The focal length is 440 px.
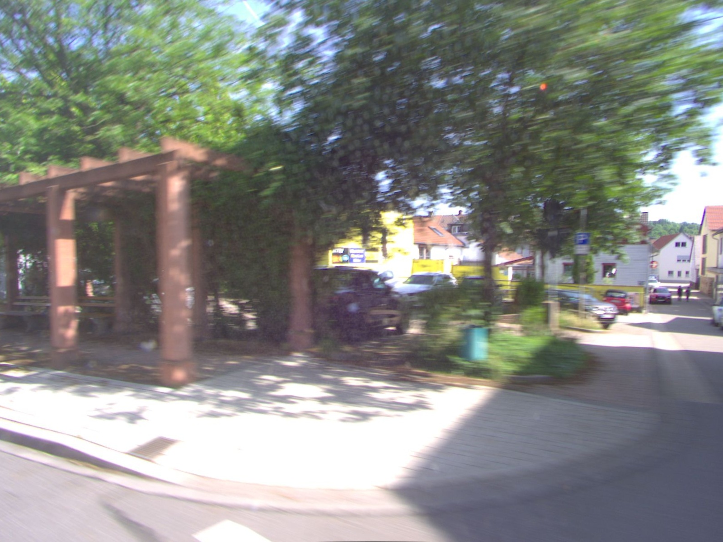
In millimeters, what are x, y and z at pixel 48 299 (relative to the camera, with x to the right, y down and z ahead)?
(-4985, 441, 7176)

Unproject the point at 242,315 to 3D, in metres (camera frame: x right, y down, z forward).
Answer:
(-2.27, 0.82, 8.50)

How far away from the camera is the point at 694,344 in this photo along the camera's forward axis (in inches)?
539

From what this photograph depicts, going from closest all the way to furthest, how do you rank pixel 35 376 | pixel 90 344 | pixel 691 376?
1. pixel 35 376
2. pixel 691 376
3. pixel 90 344

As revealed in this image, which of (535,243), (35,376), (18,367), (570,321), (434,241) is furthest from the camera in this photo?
(434,241)

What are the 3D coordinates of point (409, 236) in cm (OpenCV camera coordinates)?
(443, -308, 4092)

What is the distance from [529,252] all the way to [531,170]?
2.81 metres

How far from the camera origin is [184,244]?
9.30 m

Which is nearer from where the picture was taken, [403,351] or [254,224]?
[403,351]

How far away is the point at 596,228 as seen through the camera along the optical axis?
16065 millimetres

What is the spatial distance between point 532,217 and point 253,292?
21.2ft

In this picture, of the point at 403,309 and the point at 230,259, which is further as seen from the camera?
the point at 230,259

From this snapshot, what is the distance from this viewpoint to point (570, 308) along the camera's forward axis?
18107 millimetres

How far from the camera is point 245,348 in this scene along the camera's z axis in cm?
804

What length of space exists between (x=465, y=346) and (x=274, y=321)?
11.3 ft

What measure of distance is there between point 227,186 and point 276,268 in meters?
1.77

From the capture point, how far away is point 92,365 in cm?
704

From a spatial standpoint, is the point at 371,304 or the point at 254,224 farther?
the point at 254,224

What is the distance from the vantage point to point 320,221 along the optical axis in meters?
7.25

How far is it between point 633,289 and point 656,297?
1391cm

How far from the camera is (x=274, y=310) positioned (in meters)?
8.09

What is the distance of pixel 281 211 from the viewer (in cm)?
718

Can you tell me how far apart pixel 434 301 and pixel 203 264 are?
4716 mm
